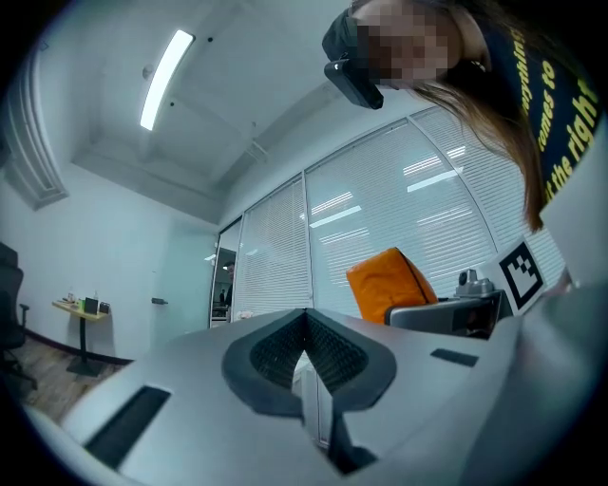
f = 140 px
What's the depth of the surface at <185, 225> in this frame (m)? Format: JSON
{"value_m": 2.01}
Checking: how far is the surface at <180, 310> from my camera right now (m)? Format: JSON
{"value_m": 1.63}
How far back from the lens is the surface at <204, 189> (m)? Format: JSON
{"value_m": 2.50}
